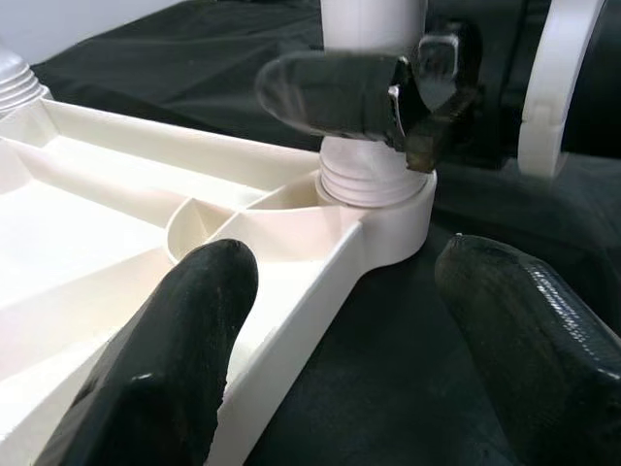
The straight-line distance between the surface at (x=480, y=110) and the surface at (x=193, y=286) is 8.7 cm.
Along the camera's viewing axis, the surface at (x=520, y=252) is 7.7 cm out.
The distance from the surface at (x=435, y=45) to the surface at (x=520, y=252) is 5.7 cm.
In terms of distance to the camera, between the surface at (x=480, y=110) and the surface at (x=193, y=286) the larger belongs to the surface at (x=480, y=110).
